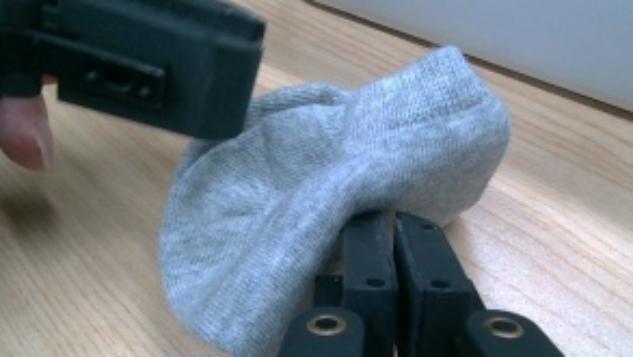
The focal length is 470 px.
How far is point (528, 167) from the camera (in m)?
0.148
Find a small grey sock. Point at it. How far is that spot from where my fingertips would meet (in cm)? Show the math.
Where the fingertips would meet: at (386, 263), depth ≈ 11.2 cm
Small grey sock: at (361, 143), depth ≈ 9.0 cm
Ahead = object depth − fingertip depth = 9.0 − 11.2 = -2.2 cm
Right of the fingertips ≈ -0.6 cm
Down from the fingertips ≈ -2.4 cm
Straight-line distance = √(ahead² + right² + down²) = √((-2.2)² + (-0.6)² + (-2.4)²) = 3.3 cm
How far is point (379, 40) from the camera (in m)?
0.198
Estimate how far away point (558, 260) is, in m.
0.127
